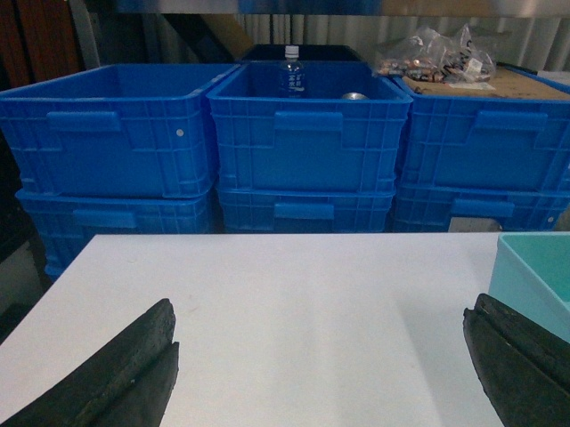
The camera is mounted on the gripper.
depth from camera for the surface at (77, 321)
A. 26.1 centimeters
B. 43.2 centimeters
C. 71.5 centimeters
B
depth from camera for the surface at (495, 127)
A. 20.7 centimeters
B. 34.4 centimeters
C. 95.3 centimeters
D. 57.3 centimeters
D
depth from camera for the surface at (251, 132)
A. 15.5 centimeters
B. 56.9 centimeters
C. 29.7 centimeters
B
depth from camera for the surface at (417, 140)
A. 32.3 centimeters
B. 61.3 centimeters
B
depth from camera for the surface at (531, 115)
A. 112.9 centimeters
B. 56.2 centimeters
B
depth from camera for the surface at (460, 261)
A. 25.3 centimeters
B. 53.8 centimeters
B
